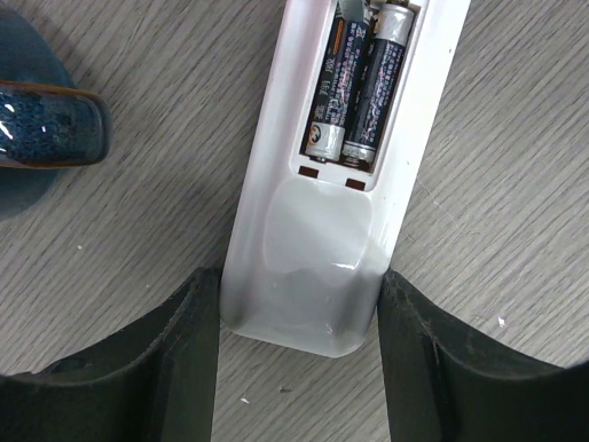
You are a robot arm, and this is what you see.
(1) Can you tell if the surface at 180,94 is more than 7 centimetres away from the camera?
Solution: Yes
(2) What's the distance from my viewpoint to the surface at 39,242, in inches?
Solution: About 6.0 inches
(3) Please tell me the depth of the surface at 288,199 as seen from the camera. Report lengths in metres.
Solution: About 0.130 metres
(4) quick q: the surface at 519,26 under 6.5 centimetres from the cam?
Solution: No
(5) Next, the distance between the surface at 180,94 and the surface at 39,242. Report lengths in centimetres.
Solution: About 6.9 centimetres
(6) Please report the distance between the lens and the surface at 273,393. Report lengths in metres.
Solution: About 0.160 metres
